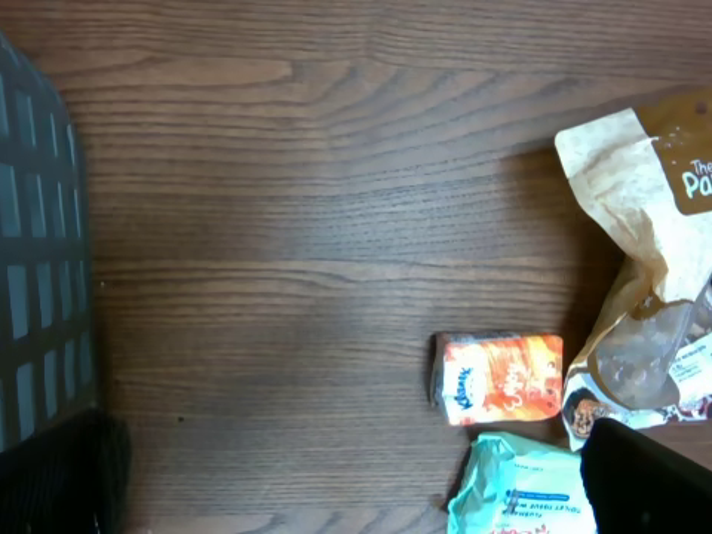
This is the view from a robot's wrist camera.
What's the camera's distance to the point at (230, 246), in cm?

29.6 centimeters

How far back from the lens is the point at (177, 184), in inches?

11.4 inches

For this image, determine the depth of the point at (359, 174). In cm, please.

30.3 centimeters

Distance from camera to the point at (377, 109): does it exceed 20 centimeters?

yes

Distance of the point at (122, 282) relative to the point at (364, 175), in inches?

6.4 inches

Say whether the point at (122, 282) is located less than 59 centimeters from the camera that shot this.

yes

